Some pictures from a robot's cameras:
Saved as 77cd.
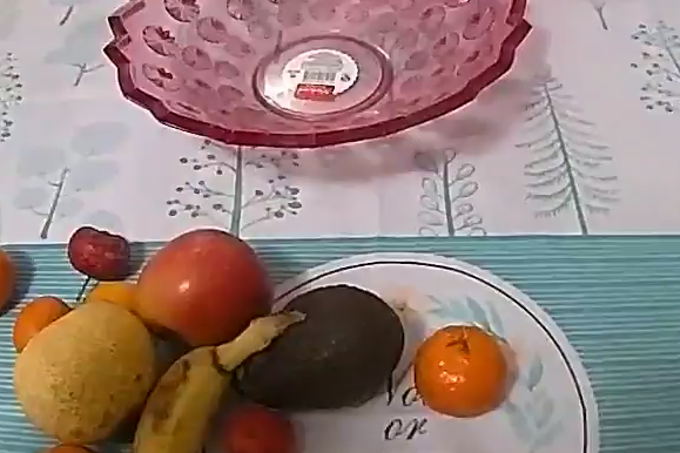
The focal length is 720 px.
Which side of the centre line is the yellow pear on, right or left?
left
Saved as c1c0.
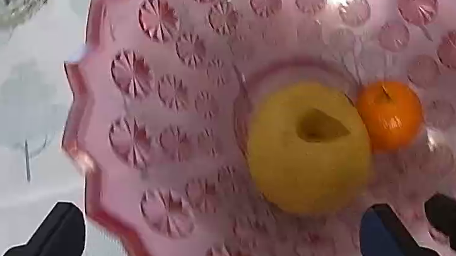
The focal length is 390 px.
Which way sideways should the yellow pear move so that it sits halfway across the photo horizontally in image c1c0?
left
